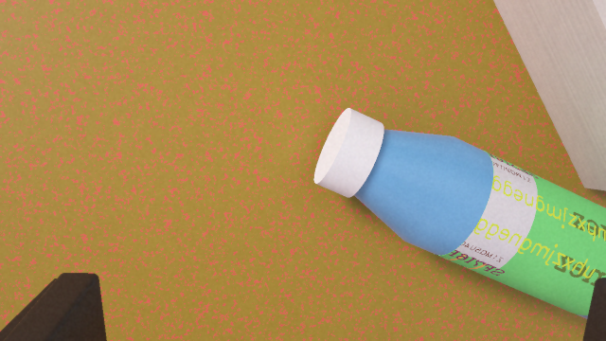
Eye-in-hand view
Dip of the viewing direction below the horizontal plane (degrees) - 81 degrees
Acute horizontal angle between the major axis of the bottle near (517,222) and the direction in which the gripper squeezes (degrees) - 23 degrees
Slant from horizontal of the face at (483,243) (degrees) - 31 degrees
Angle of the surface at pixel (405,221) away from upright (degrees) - 37 degrees
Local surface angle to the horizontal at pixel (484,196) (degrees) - 11 degrees
